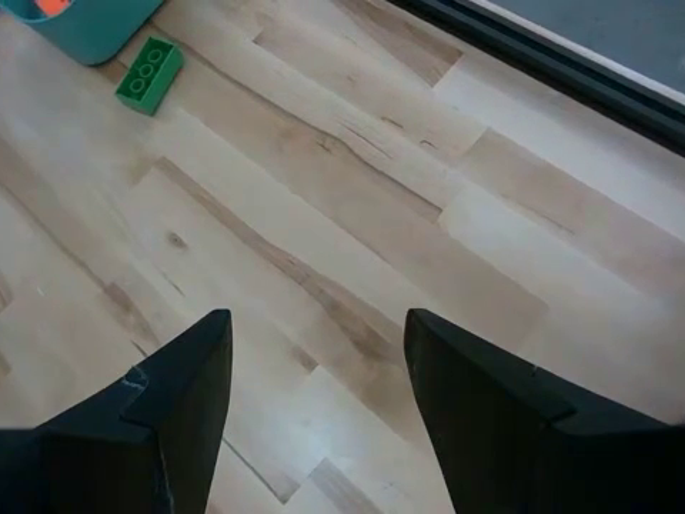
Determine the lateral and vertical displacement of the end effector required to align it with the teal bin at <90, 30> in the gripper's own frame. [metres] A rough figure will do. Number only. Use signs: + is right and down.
-0.18, -0.10
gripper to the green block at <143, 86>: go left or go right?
left
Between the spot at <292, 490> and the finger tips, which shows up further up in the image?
the finger tips
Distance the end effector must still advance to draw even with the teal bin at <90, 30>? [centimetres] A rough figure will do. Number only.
36
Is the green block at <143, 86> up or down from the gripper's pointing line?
up
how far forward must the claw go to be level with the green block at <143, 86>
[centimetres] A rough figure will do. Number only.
34
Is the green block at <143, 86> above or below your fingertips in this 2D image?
above
